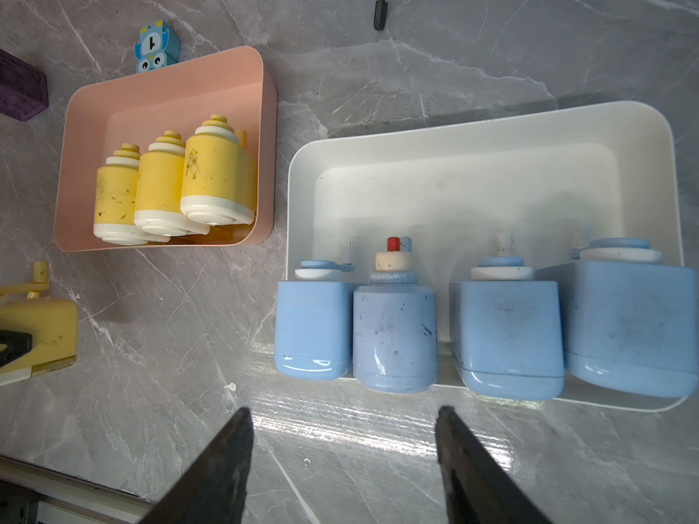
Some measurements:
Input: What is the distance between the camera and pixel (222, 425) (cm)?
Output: 30.4 cm
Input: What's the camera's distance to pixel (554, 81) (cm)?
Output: 24.8 cm
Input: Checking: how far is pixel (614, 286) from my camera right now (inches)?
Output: 6.2 in
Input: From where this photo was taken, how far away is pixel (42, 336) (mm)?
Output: 266 mm
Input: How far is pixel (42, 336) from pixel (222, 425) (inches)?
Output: 7.1 in
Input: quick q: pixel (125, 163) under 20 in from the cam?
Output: yes
